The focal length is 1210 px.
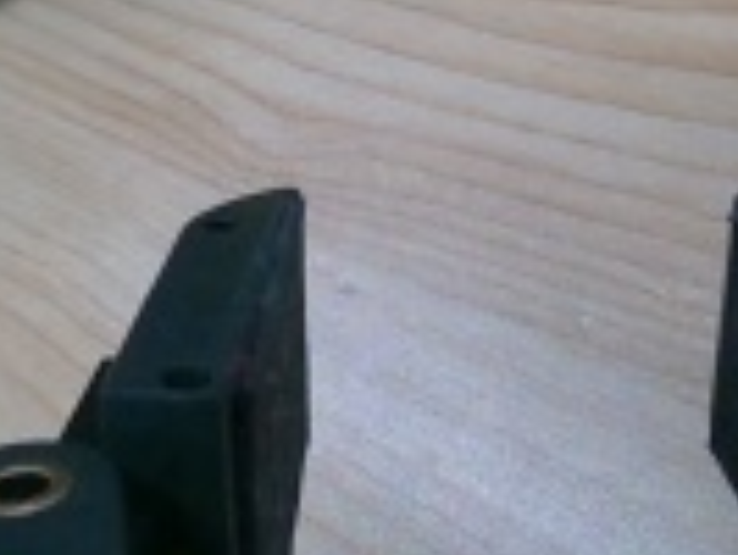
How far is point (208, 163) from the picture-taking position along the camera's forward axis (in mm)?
182

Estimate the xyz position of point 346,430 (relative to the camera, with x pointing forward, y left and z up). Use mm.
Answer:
(150, 3, -19)

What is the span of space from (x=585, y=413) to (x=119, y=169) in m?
0.080

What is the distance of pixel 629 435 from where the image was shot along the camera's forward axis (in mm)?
145

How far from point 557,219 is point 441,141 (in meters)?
0.023

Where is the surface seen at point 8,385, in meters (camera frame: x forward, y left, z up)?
(0.159, 0.047, -0.014)

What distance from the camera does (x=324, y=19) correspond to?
20.0cm

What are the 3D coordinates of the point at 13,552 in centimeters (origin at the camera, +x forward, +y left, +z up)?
(6.4, 1.8, -1.4)

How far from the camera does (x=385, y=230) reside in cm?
17.0

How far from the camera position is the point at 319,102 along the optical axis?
18.8cm

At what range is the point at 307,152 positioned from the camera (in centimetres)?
18.1

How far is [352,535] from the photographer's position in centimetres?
14.1

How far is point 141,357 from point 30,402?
87mm

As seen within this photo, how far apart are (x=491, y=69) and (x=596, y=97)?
1.8cm

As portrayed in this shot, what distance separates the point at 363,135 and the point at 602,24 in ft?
0.146

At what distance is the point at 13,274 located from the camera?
171 millimetres

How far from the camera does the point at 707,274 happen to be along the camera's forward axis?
159 millimetres
